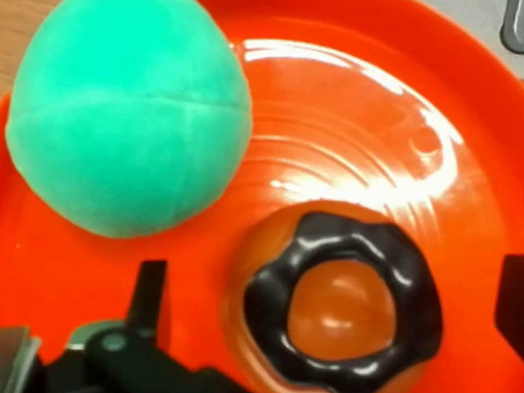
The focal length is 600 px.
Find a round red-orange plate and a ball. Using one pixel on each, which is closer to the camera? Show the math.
Round red-orange plate: at (405, 129), depth ≈ 19.9 cm
Ball: at (131, 125), depth ≈ 14.2 cm
Compare the depths: 14.2 < 19.9
Closer to the camera: ball
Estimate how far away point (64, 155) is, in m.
0.15
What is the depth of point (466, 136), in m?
0.20
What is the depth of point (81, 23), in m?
0.15
